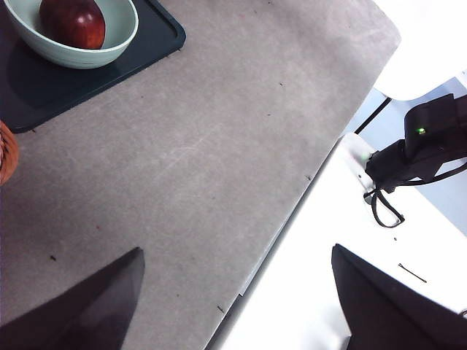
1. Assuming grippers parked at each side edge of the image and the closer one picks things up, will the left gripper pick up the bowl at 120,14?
Yes.
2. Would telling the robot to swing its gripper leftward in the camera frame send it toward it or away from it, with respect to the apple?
Toward it.
